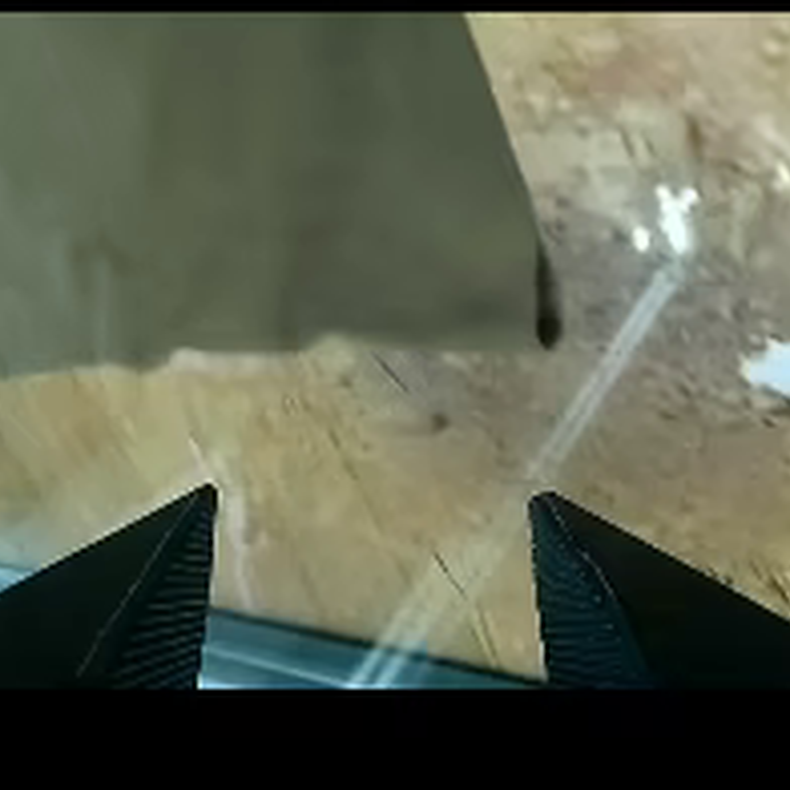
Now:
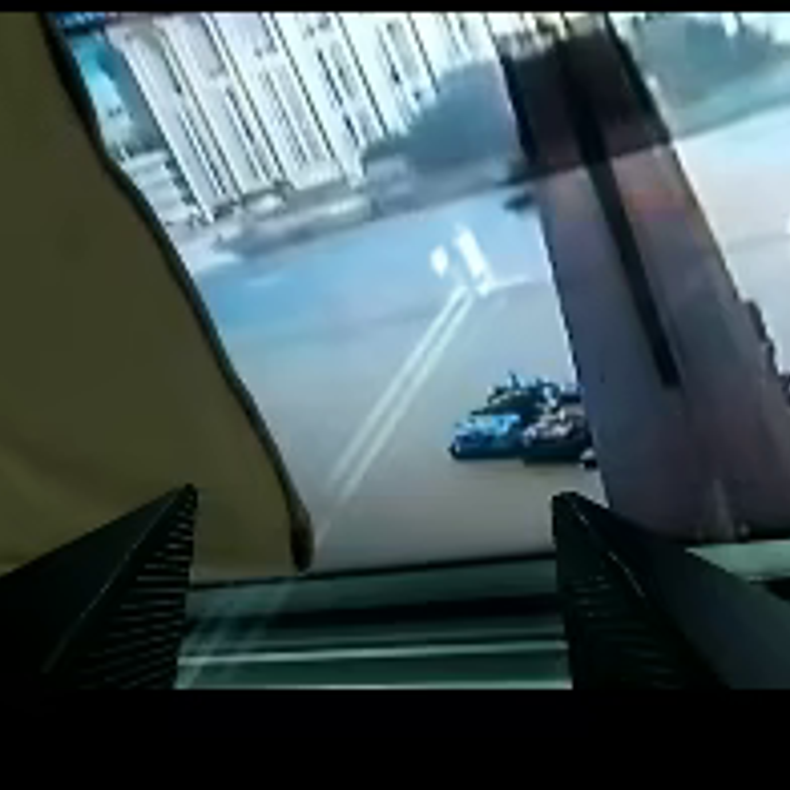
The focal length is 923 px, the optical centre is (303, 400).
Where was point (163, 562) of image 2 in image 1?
on the gripper
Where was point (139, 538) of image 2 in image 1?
on the gripper
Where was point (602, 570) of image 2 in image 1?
on the gripper
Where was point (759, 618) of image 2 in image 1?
on the gripper
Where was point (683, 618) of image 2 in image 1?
on the gripper
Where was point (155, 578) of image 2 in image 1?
on the gripper
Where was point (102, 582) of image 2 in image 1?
on the gripper
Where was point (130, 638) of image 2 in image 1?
on the gripper
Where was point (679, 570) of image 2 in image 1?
on the gripper
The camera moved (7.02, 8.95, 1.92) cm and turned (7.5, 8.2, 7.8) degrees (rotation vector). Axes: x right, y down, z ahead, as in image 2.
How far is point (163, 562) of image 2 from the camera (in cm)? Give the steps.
Same point in image 1: it moves with the camera, so can't triangulate
Depth ≈ 16.5 cm
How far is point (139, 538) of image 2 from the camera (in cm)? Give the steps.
Same point in image 1: it moves with the camera, so can't triangulate
Depth ≈ 15.2 cm
